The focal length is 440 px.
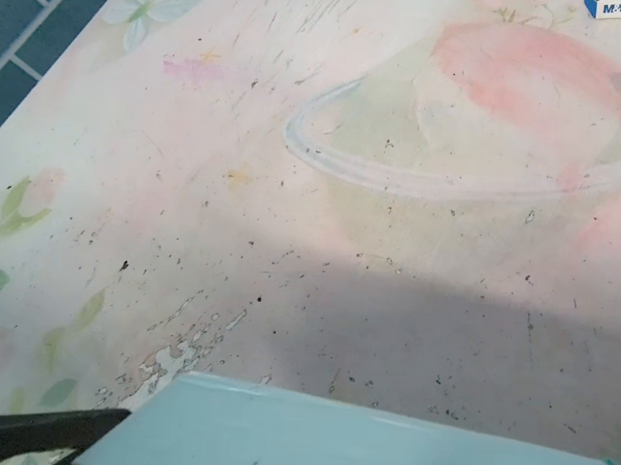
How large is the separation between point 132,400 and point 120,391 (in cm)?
1.3

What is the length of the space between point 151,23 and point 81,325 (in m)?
0.29

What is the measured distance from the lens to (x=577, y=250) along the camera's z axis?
0.22 metres

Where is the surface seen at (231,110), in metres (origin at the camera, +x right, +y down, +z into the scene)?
(-0.057, -0.092, 0.404)

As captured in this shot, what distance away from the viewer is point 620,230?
21.3 cm

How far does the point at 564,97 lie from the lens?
0.26m

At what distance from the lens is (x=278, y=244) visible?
321mm

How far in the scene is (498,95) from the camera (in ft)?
0.95

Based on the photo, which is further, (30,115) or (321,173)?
(30,115)

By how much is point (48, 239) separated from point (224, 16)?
9.17 inches

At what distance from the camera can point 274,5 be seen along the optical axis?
44.1 cm

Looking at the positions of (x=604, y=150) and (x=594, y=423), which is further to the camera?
(x=604, y=150)

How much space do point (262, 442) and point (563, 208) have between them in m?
0.20

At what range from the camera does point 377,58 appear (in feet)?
1.16

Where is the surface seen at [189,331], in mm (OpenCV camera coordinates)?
(-73, 63, 324)

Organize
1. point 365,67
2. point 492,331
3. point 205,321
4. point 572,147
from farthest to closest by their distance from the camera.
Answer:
point 365,67 → point 205,321 → point 572,147 → point 492,331

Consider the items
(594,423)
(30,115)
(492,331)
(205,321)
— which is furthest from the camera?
(30,115)

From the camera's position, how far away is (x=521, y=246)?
0.776 feet

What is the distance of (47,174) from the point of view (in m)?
0.47

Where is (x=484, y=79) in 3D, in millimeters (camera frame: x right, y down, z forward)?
(122, -101, 299)

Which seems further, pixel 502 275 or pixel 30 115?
pixel 30 115

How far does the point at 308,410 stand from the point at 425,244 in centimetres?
14.9

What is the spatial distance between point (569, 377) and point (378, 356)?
10.5 centimetres
